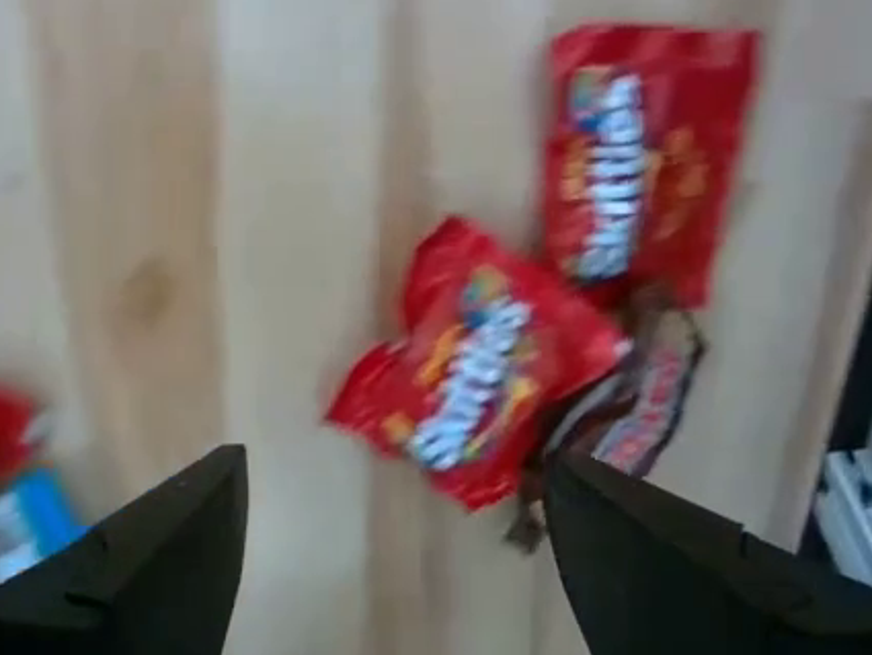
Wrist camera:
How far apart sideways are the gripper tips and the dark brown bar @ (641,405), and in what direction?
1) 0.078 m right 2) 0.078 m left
1)
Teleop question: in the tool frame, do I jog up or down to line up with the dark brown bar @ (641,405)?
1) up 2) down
2)
